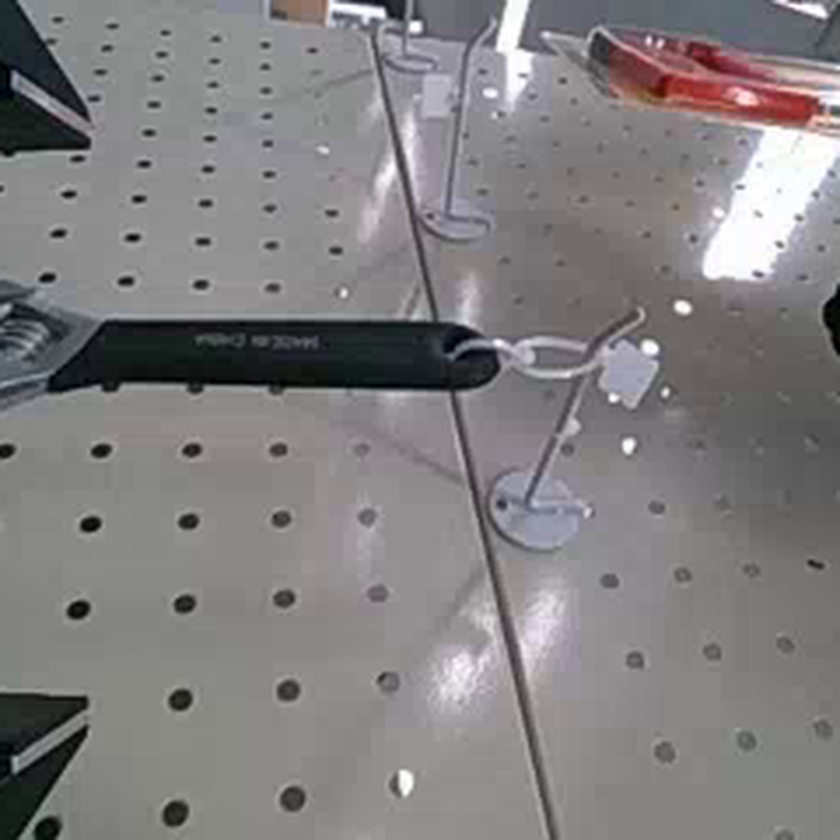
<question>Please work out how wide the slim black handle at (292, 355) is. Measure in cm.</question>
<answer>1.5 cm</answer>
<question>How long is the slim black handle at (292, 355), measured along its longest visible side? Measure in cm.</question>
<answer>9.9 cm</answer>
<question>Depth reading at the slim black handle at (292, 355)? Measure in cm.</question>
<answer>18.1 cm</answer>
